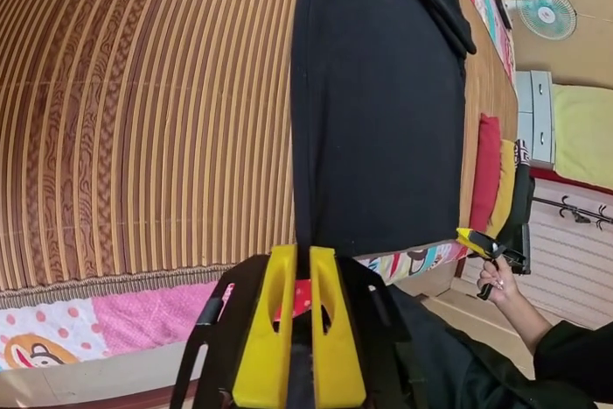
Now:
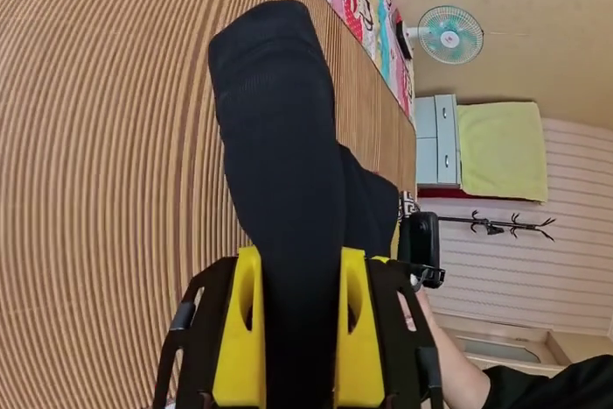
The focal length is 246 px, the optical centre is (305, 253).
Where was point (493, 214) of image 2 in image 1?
[581, 202]
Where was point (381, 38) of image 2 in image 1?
[487, 6]
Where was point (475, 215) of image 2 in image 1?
[565, 199]
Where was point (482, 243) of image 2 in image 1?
[568, 231]
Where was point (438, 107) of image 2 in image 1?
[534, 82]
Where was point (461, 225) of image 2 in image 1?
[550, 209]
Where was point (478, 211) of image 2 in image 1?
[568, 196]
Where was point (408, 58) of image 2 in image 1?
[509, 28]
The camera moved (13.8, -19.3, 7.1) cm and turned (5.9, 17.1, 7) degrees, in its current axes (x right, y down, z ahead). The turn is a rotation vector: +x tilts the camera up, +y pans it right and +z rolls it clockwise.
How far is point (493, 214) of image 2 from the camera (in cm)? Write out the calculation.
In image 1: (581, 202)
Lens distortion: too large to triangulate
Estimated depth ~ 216.7 cm
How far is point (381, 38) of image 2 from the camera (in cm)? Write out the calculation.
In image 1: (487, 6)
Lens distortion: too large to triangulate
Estimated depth ~ 81.5 cm
